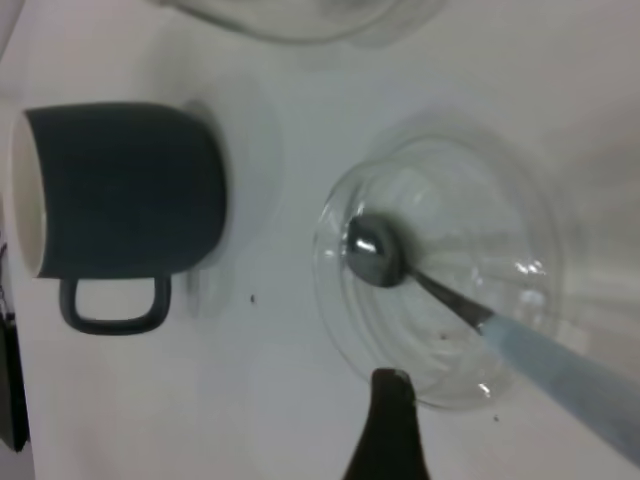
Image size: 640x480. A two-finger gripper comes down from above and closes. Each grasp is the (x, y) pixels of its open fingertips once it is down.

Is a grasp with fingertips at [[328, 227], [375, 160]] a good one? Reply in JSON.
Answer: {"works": false, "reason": "misses"}

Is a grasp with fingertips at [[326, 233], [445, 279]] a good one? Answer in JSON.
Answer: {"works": true}

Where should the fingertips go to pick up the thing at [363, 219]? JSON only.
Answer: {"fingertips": [[334, 292], [438, 197]]}

